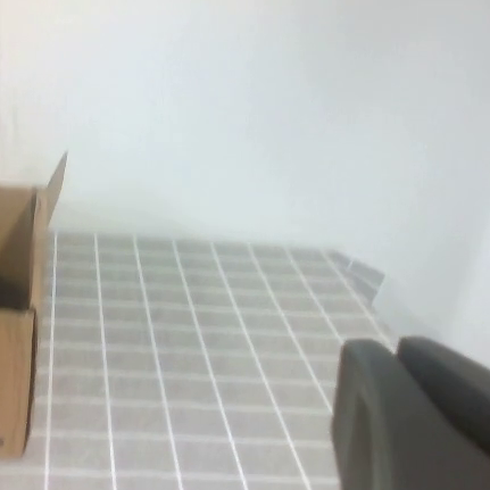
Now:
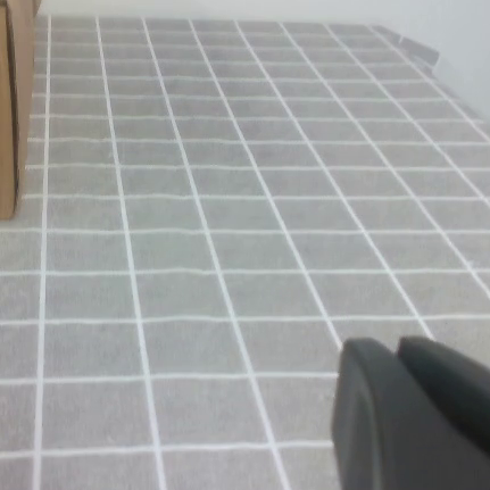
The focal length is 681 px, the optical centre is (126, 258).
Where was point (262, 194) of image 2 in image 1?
[225, 437]
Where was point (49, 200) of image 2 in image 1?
[51, 438]
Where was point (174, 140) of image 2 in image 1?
[155, 374]
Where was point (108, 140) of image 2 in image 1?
[101, 373]
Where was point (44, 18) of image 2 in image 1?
[52, 235]
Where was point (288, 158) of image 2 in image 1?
[248, 397]
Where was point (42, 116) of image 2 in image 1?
[48, 345]
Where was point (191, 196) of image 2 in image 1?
[167, 436]
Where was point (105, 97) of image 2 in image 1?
[100, 325]
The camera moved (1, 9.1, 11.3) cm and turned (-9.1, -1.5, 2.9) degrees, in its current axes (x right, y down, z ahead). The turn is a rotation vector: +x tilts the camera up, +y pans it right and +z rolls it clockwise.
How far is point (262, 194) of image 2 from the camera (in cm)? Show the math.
Match in image 1: (225, 437)
Lens distortion: small
Without the rotation = (225, 437) rotated by (9.1, 1.5, -2.9) degrees = (246, 320)
Shift in y = 320 − 194 = 126 px
Pixels from centre = 320 − 258 = 62 px
Depth = (focal length × move down − pixels from centre × move ahead) ÷ shift = (681 × 9.1 − 62 × 11.3) ÷ 126 = (6197.1 − 700.6) ÷ 126 = 5496.5 ÷ 126 = 43.6 cm
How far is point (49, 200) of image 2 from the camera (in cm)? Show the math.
Match in image 1: (51, 438)
Lens distortion: small
Without the rotation = (51, 438) rotated by (9.1, 1.5, -2.9) degrees = (77, 329)
Shift in y = 329 − 200 = 129 px
Pixels from centre = 329 − 258 = 71 px
Depth = (focal length × move down − pixels from centre × move ahead) ÷ shift = (681 × 9.1 − 71 × 11.3) ÷ 129 = (6197.1 − 802.3) ÷ 129 = 5394.8 ÷ 129 = 41.8 cm
